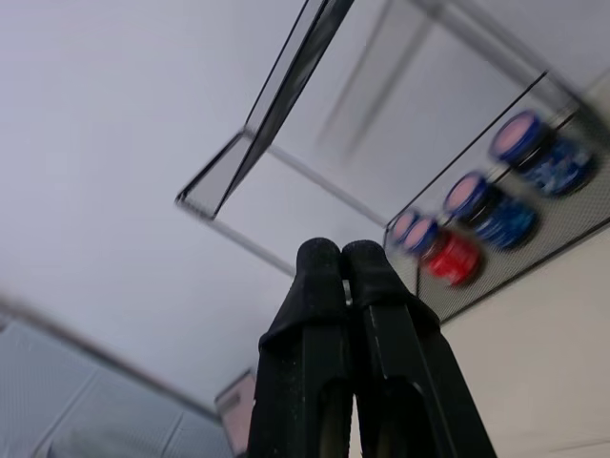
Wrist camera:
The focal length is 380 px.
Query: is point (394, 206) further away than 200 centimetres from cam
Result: no
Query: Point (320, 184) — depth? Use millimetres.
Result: 680 millimetres
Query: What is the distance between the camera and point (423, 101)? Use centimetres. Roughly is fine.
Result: 53 centimetres
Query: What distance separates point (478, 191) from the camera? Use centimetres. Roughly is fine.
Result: 39 centimetres
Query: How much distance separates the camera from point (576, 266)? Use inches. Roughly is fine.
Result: 13 inches
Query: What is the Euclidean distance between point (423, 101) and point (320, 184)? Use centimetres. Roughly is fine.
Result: 23 centimetres
